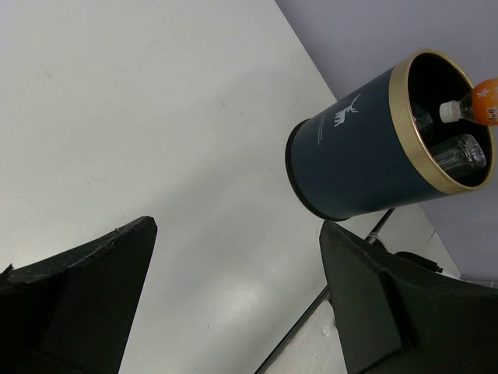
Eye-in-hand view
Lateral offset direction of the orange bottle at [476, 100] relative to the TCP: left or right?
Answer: Right!
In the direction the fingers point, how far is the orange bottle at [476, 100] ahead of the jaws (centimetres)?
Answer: Approx. 27.4 centimetres.
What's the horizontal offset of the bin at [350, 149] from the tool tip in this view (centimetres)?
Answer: 16.2 centimetres right to line up with the bin at [350, 149].
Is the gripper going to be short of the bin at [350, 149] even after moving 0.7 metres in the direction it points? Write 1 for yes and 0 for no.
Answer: 0
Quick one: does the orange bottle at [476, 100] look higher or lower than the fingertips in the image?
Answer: In the image, the orange bottle at [476, 100] appears higher than the fingertips.
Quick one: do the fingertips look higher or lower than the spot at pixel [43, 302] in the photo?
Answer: The fingertips are higher in the photo.
